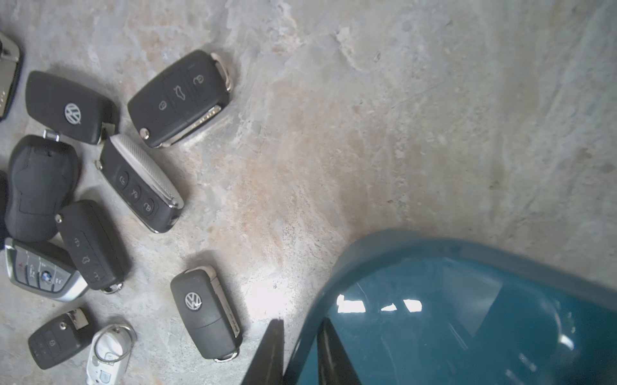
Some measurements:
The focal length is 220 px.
Q1. Is the gripper more to the left than the vw car key at <88, 234> is? Answer yes or no.
A1. no

Q2. would 0.14m of forward travel leave the gripper short of the vw car key at <88, 234>
Answer yes or no.
A2. no

